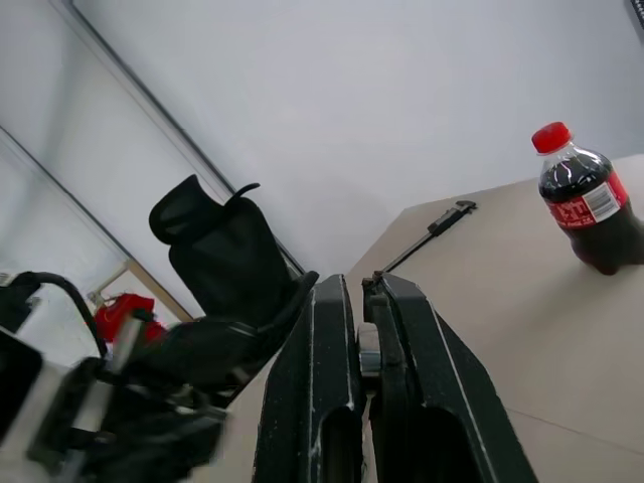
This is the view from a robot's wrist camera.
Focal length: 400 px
Point 523,323 is at a depth of 39.2cm.
The distance from the camera to point 476,220 minus the distance to point 135,318 comes out to 41.9cm.
In this photo, of point 616,179 and point 383,311, the one closer to the camera is point 383,311.
From the viewpoint of this photo, point 615,205 is 33.2cm away.
